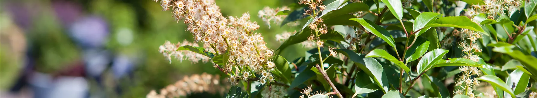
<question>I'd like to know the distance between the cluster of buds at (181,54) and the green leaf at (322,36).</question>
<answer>~191 mm</answer>
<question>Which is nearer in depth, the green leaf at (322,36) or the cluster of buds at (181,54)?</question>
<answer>The green leaf</answer>
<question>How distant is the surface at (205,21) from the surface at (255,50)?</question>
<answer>~66 mm</answer>
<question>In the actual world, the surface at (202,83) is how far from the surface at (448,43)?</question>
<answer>~438 mm</answer>
